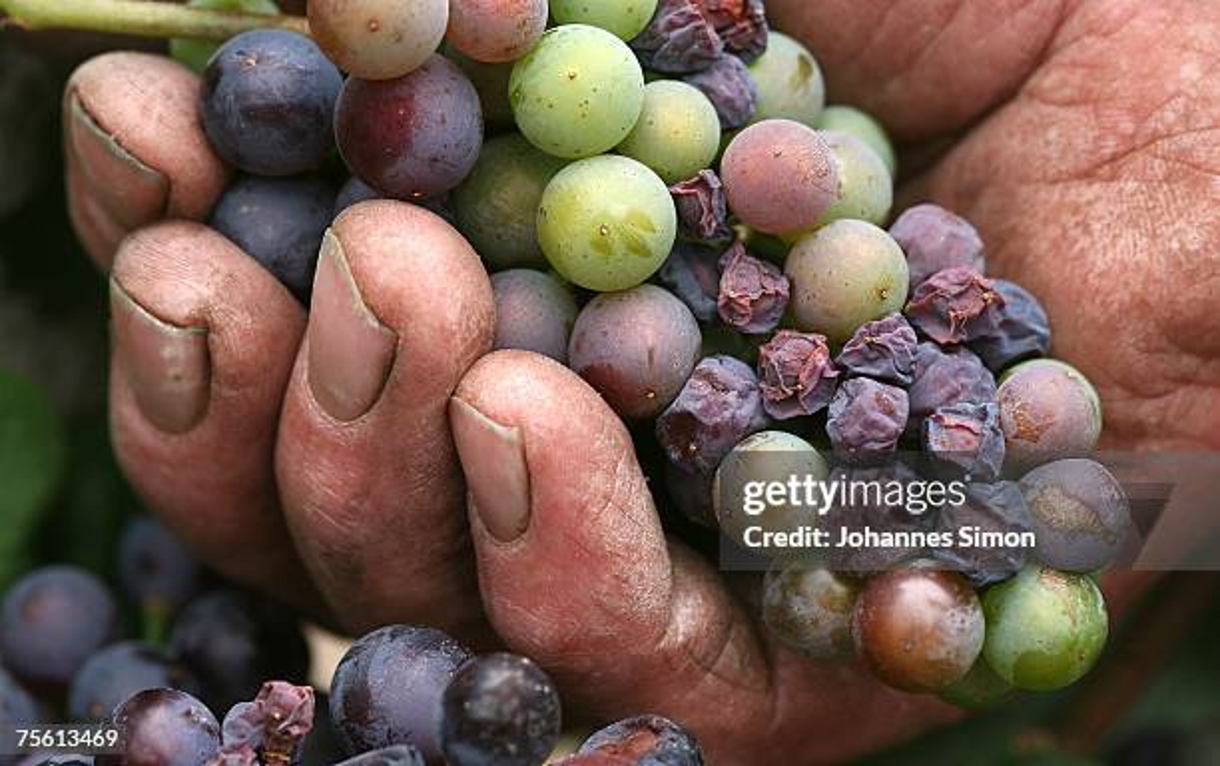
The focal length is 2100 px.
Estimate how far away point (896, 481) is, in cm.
19.1
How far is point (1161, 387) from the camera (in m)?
0.216
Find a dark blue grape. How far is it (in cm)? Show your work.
Position in the image: (270, 102)
Edges: (256, 30), (288, 174)
Size in the image = √((288 − 256)² + (174 − 30)²) = 148 px
Physical size ≈ 1.4 cm
Distance = focal length × physical size ÷ size in the image = 2100 × 1.4 ÷ 148 = 19.9 cm
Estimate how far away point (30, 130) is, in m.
0.257
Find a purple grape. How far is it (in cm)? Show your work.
Position in the image: (411, 130)
Edges: (339, 142), (481, 116)
Size in the image = √((481 − 339)² + (142 − 116)²) = 144 px
Physical size ≈ 1.3 cm
Distance = focal length × physical size ÷ size in the image = 2100 × 1.3 ÷ 144 = 19.0 cm
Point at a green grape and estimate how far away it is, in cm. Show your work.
Position in the image: (577, 92)
Edges: (521, 130), (632, 52)
Size in the image = √((632 − 521)² + (130 − 52)²) = 136 px
Physical size ≈ 1.2 cm
Distance = focal length × physical size ÷ size in the image = 2100 × 1.2 ÷ 136 = 18.5 cm
